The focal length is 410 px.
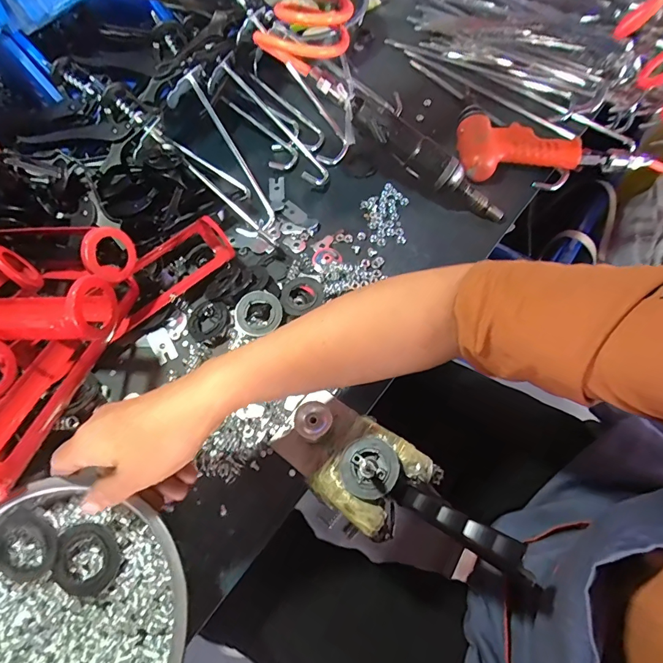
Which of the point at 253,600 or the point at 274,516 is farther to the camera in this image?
the point at 253,600

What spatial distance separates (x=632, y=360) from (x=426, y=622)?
333mm

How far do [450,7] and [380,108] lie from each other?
43.8 centimetres

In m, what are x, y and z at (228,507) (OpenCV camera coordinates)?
(-0.091, 0.156, 0.360)

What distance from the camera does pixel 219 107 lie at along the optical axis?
0.591 meters

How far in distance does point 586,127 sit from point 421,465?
546 millimetres

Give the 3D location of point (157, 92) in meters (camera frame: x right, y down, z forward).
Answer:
(-0.224, -0.307, 0.522)

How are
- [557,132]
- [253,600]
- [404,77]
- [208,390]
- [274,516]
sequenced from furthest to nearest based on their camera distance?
1. [404,77]
2. [557,132]
3. [253,600]
4. [274,516]
5. [208,390]

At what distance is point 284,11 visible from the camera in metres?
0.372

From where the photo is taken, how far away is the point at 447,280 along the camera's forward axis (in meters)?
0.310

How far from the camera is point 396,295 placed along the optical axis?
311 millimetres

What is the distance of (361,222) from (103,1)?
1.956ft

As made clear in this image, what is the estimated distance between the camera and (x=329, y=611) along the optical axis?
15.89 inches

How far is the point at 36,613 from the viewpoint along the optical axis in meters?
0.291

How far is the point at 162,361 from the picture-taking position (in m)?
0.434

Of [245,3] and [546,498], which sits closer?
[546,498]

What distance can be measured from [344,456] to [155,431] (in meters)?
0.153

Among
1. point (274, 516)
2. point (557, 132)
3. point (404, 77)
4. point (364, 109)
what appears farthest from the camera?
point (404, 77)

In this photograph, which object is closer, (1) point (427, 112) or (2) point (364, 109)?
(2) point (364, 109)

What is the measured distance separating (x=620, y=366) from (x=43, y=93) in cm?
72.2

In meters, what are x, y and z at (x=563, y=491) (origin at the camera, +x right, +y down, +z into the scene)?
(0.239, 0.164, 0.417)

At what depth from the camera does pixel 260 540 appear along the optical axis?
0.346 metres

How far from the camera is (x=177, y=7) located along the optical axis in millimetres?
533
